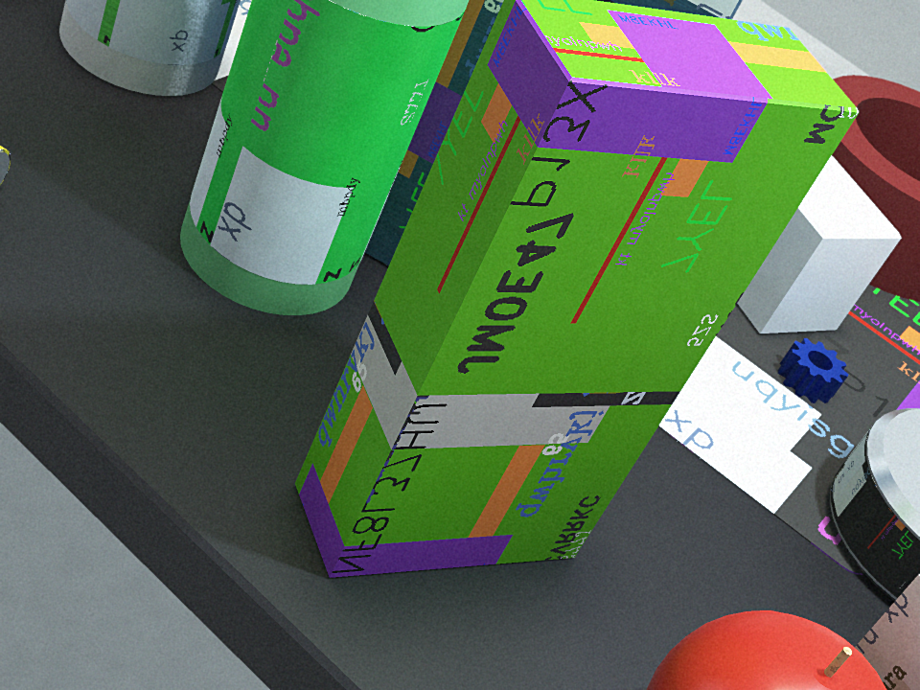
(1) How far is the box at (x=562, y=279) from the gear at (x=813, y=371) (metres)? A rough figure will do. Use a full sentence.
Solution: The Euclidean distance from the box at (x=562, y=279) to the gear at (x=813, y=371) measures 0.24 meters.
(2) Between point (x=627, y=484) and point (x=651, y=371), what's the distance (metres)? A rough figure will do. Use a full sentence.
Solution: Point (x=627, y=484) and point (x=651, y=371) sit about 0.11 meters from each other.
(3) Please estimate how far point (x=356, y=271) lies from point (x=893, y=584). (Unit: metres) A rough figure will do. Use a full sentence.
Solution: Point (x=356, y=271) and point (x=893, y=584) sit about 0.22 meters from each other.
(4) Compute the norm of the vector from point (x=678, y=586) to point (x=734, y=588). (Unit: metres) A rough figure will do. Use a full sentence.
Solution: The segment joining point (x=678, y=586) and point (x=734, y=588) has a length of 0.02 meters.
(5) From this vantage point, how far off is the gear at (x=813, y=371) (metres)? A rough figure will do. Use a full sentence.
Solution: The gear at (x=813, y=371) has a depth from the camera of 0.59 meters.
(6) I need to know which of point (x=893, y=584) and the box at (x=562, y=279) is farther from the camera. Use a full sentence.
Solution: Out of point (x=893, y=584) and the box at (x=562, y=279), the one further from the camera is point (x=893, y=584).
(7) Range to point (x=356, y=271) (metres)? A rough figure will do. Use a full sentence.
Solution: The distance from the camera to point (x=356, y=271) is 0.54 meters.
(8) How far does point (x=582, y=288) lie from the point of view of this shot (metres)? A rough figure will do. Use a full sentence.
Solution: Point (x=582, y=288) is at a depth of 0.39 meters.
